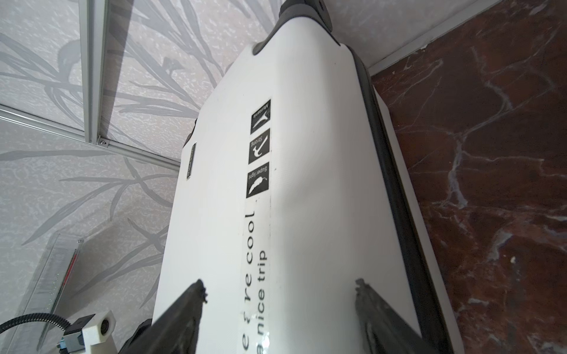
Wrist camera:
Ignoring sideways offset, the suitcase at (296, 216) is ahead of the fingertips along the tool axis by 3.3 centimeters.
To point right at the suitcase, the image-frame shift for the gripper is up.
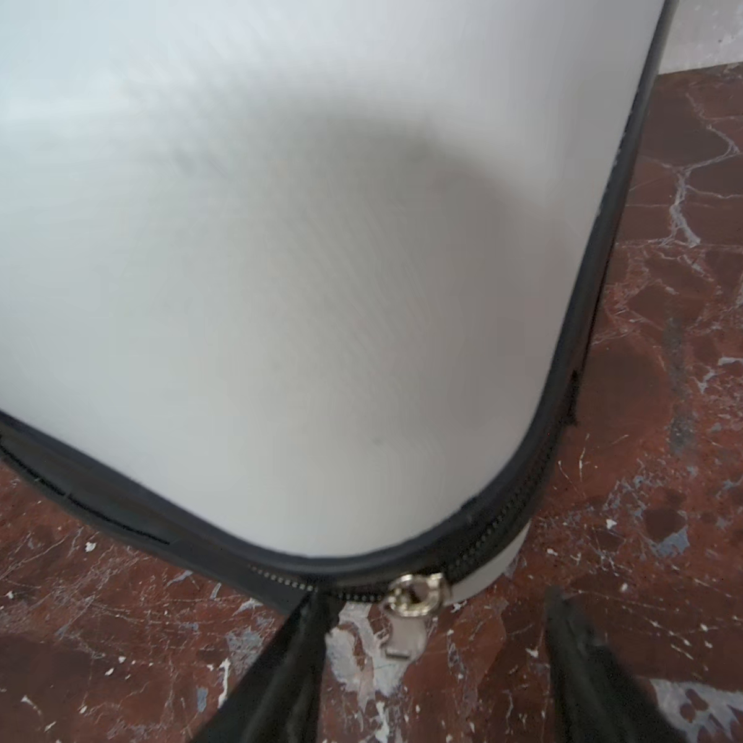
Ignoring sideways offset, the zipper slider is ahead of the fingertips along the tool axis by 5.1 centimeters.
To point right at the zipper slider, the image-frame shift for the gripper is down.
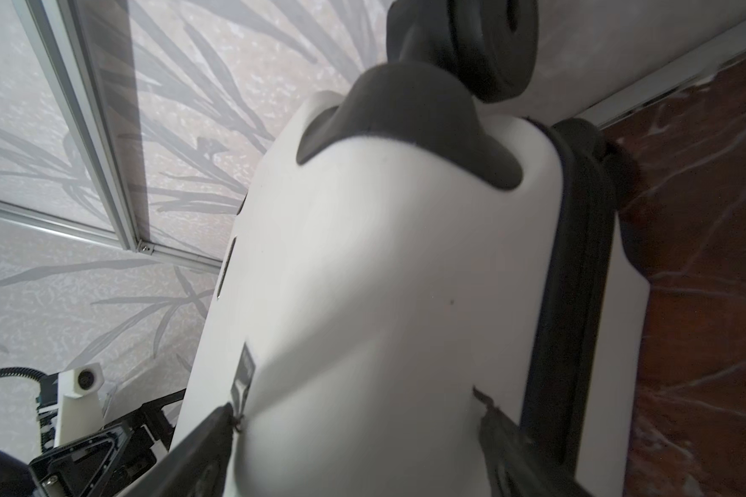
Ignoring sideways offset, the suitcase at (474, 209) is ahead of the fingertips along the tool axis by 3.0 centimeters.
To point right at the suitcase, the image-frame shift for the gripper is up.
